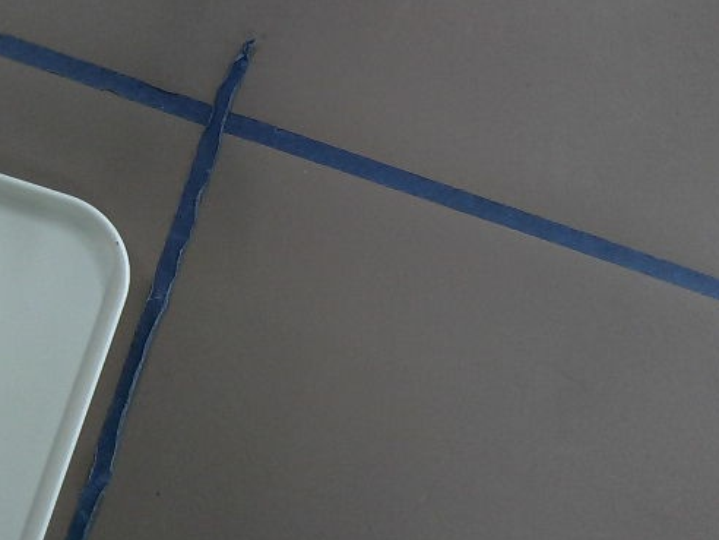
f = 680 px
[request] Give the depth of pixel x=705, y=365 relative to the camera. No need to be exact.
[reply] 34 centimetres
[request] Tell me the distance from the viewpoint to pixel x=675, y=152. No need to be exact.
[reply] 34 centimetres
[request] What's the camera's distance to pixel x=592, y=539? No need to be exact.
[reply] 33 centimetres
[request] Work out how far pixel x=677, y=414 is from the camera's viewpoint. No need to be exact.
[reply] 34 centimetres
[request] Which one is closer up, pixel x=114, y=473 or pixel x=686, y=330?
[reply] Pixel x=114, y=473
[request] What distance separates pixel x=268, y=469 from the camera? No need to be exact.
[reply] 30 centimetres
[request] Calculate the distance from pixel x=114, y=473 to pixel x=705, y=365. No need to be exact.
[reply] 28 centimetres
